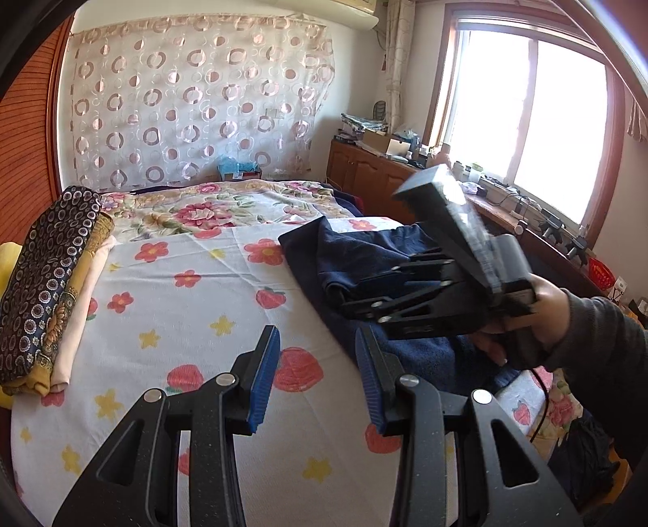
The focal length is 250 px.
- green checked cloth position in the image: Can't see any green checked cloth.
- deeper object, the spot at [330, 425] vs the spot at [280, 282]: The spot at [280, 282].
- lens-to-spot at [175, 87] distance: 121.4 centimetres.
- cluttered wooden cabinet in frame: Yes.
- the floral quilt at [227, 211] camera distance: 104.1 centimetres.
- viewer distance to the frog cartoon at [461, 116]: Frog cartoon not found.
